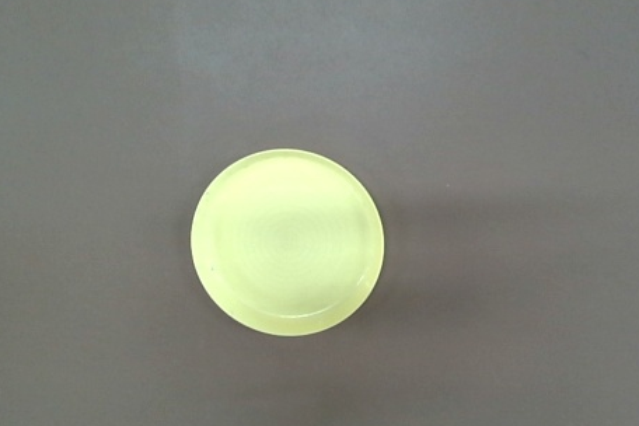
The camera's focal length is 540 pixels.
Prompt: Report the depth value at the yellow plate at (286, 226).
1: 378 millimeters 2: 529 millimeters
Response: 2

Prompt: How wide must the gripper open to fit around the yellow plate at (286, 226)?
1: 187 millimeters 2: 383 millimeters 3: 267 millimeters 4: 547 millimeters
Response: 1

